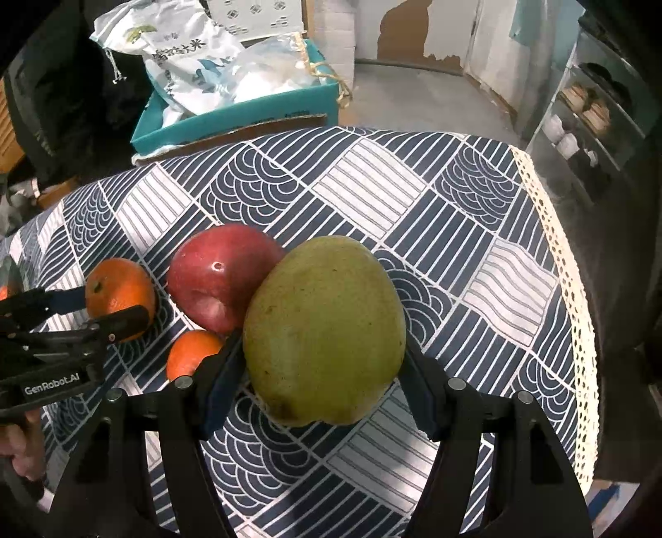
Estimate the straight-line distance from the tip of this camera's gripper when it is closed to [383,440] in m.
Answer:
0.084

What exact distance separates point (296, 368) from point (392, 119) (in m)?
1.014

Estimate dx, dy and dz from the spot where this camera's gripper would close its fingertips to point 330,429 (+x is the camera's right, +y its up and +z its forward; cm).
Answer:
(0.6, -6.7, 1.1)

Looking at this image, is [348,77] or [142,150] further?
[348,77]

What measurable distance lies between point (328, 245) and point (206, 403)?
0.233ft

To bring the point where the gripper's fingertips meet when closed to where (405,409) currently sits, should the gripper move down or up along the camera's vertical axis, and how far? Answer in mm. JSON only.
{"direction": "down", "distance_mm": 55}

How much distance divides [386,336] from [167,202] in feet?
0.738

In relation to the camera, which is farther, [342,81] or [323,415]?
[342,81]

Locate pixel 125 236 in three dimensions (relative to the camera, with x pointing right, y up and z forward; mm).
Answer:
(-194, 32, 200)

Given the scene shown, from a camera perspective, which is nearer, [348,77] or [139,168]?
[139,168]

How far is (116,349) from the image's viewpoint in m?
0.160

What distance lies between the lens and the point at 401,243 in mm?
189

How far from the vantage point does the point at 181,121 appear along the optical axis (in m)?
0.297

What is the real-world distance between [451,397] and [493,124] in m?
1.317

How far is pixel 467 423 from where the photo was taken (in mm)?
53

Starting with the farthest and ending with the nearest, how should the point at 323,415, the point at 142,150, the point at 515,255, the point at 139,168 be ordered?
the point at 142,150, the point at 139,168, the point at 515,255, the point at 323,415

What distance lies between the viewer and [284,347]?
78mm

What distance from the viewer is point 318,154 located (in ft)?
0.682

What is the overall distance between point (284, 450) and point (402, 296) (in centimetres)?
13.3

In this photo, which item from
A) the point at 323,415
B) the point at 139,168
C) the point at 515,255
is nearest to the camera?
the point at 323,415

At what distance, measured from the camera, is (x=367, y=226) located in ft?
0.639

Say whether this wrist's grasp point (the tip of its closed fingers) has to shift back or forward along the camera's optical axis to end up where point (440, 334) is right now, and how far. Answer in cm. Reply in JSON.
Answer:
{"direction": "forward", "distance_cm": 2.8}

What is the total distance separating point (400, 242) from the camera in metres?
0.189

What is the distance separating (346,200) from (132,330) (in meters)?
0.187

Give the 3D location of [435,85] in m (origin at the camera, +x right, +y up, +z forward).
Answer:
(0.611, 0.961, 0.992)

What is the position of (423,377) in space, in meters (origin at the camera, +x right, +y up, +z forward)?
(0.035, -0.037, 0.076)

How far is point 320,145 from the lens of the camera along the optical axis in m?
0.209
